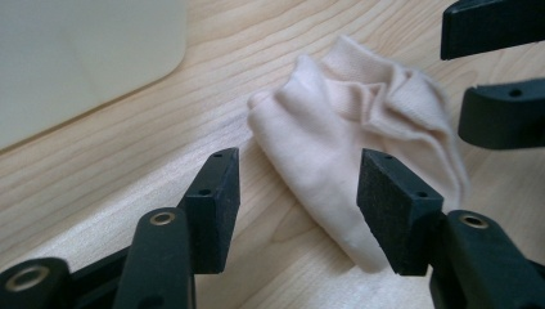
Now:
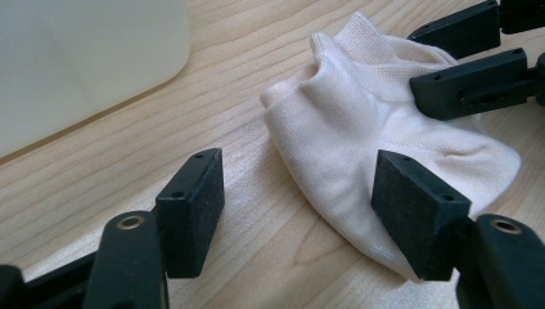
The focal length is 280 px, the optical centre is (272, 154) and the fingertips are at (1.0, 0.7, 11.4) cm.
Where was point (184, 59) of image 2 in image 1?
[180, 57]
